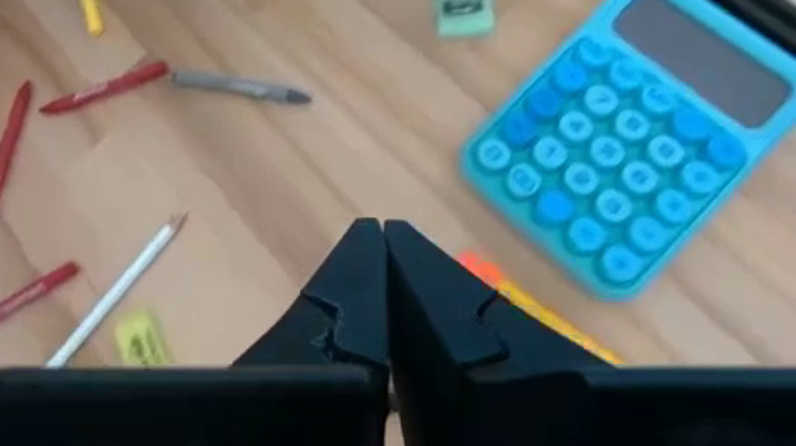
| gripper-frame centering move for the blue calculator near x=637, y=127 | right 14.6 centimeters, down 4.2 centimeters |
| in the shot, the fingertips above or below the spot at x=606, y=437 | above |
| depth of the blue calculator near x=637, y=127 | 29.8 centimeters |
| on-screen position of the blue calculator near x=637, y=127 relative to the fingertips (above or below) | above |
